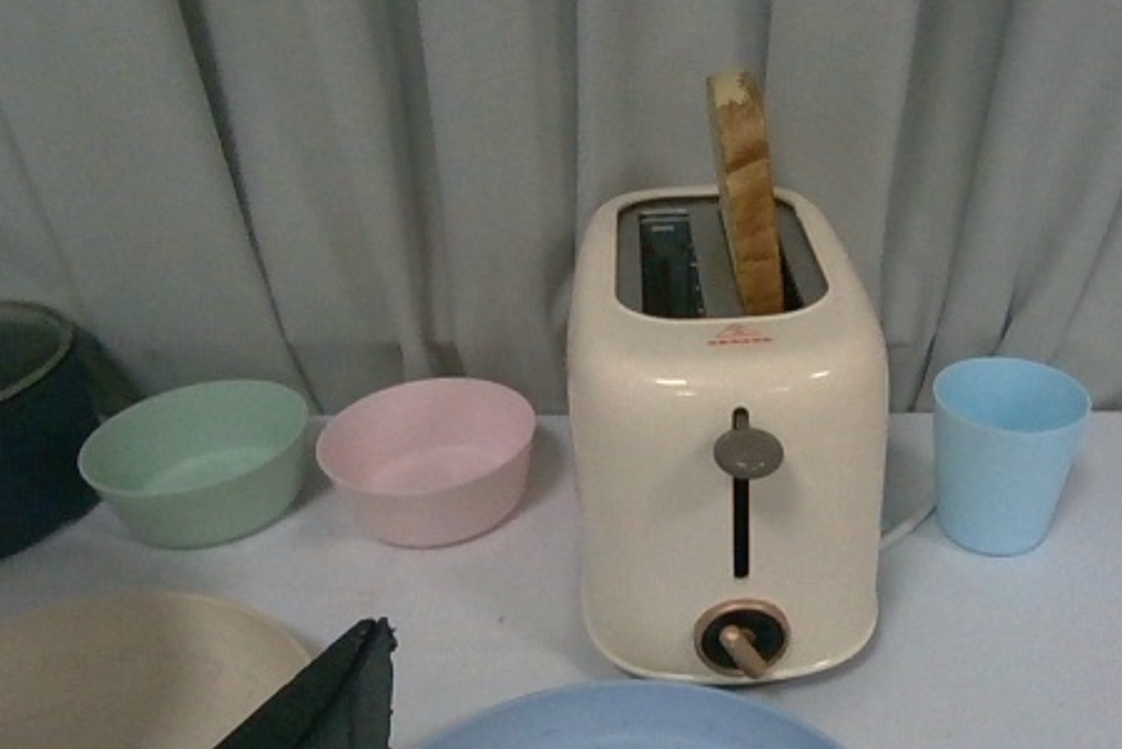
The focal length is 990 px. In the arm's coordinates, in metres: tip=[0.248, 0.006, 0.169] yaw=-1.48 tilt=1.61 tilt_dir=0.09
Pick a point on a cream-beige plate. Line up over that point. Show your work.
Cream-beige plate: pixel (55, 740)
Going straight down, the gripper lands: below the picture
Gap right in the picture ≈ -0.278 m
Gap up in the picture ≈ 0.223 m
Picture right, in the arm's axes = (cos(yaw), sin(yaw)) = (cos(-1.48), sin(-1.48)) = (0.091, -0.996)
Picture up, in the arm's axes = (-sin(yaw), cos(yaw)) = (0.996, 0.091)
Move = gap right × picture right + gap up × picture up = -0.278 × (0.091, -0.996) + 0.223 × (0.996, 0.091) = (0.197, 0.297) m
New position = tip + move = (0.248, 0.006) + (0.197, 0.297) = (0.445, 0.303) m
Distance to move = √(0.197² + 0.297²) = 0.356 m
Already lined up (within 0.02 m)? 0.356 ≥ 0.02, so no
